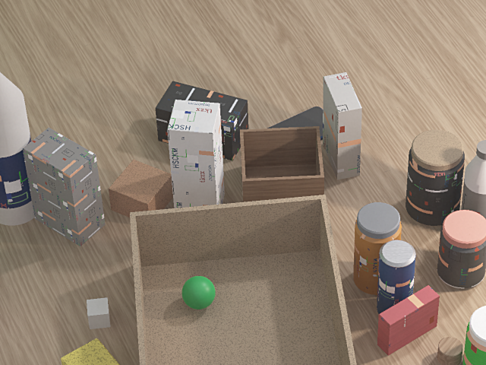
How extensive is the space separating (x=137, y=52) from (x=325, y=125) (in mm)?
419

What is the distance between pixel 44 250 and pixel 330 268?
0.476 m

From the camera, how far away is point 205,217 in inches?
97.08

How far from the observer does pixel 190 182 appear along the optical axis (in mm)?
2534

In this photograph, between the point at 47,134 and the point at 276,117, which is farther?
the point at 276,117

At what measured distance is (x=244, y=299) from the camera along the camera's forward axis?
8.139 ft

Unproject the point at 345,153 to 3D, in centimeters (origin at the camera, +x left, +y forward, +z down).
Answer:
(-16.6, 261.5, -4.7)

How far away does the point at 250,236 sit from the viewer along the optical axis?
98.69 inches

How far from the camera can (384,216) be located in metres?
2.401

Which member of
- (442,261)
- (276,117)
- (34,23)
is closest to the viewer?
(442,261)

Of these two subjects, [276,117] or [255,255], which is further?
[276,117]

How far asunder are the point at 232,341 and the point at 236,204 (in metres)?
0.209

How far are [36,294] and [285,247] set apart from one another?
39.5 centimetres

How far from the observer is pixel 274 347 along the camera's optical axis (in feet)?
7.918

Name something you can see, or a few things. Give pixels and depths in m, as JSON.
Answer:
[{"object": "cube", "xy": [98, 313], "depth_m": 2.432}, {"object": "box", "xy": [140, 189], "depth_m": 2.582}]

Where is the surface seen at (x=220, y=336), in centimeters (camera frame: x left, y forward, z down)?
(3.4, 243.2, 23.2)

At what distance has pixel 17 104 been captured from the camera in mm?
2453

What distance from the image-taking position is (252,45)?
289.5cm
